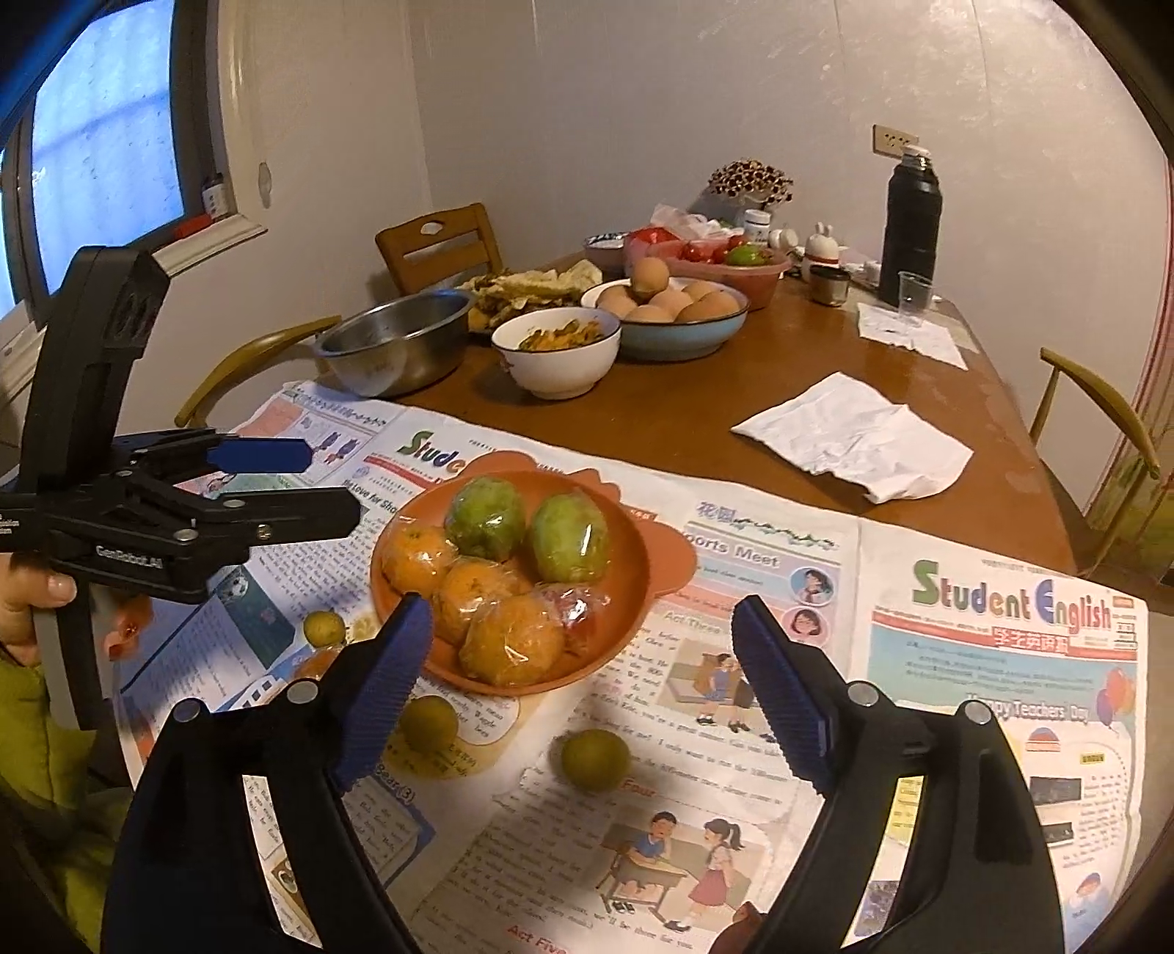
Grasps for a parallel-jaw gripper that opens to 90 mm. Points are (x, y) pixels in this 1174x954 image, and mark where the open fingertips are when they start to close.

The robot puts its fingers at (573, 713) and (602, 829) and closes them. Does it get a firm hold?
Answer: Yes

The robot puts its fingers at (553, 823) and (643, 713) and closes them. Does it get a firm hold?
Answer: Yes

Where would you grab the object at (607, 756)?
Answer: [[539, 779], [655, 752]]

